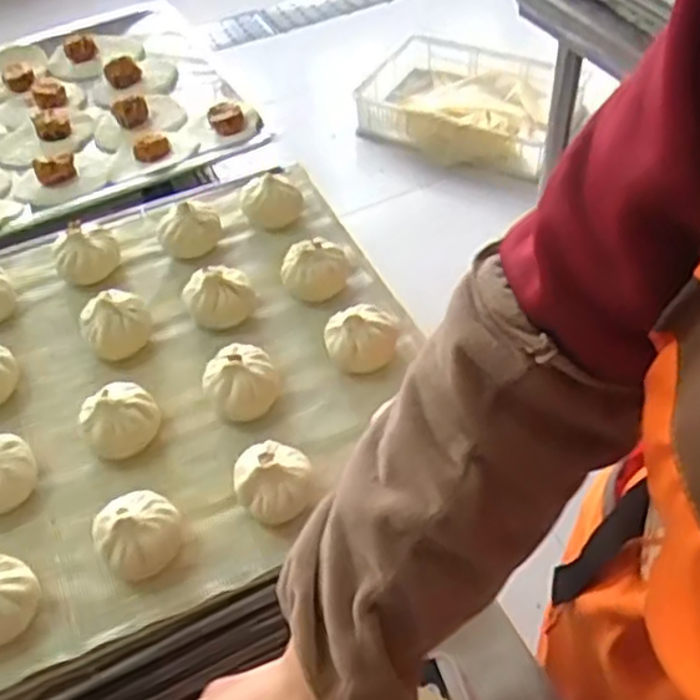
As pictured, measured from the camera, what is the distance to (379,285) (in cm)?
69.5

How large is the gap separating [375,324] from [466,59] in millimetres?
1935

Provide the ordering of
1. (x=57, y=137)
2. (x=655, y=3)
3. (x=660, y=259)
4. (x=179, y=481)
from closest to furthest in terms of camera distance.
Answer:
(x=660, y=259), (x=179, y=481), (x=57, y=137), (x=655, y=3)

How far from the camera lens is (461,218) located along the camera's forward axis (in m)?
2.325

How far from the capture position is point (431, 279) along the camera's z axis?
2.418m

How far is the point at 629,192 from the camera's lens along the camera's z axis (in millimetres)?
289

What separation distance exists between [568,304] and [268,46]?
2.518 meters

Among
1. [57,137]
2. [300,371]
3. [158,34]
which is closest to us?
[300,371]

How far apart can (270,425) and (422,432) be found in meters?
0.230

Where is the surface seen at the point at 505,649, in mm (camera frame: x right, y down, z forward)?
(120, 232, 637)

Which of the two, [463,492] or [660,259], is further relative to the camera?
[463,492]

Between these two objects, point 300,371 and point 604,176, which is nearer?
point 604,176

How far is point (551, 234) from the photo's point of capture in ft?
1.140

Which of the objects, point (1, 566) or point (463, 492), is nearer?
point (463, 492)

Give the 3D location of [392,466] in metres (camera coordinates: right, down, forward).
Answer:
(0.021, 0.058, 0.405)

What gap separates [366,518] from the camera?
0.397 metres

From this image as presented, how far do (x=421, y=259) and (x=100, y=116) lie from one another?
1490 mm

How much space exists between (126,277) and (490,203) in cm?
175.1

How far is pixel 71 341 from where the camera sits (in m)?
0.677

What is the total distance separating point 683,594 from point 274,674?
245 mm

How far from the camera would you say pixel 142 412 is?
0.586 meters

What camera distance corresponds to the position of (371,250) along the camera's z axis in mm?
2310

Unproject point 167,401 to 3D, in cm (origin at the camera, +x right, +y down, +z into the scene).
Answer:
(-13.9, 3.9, 62.7)
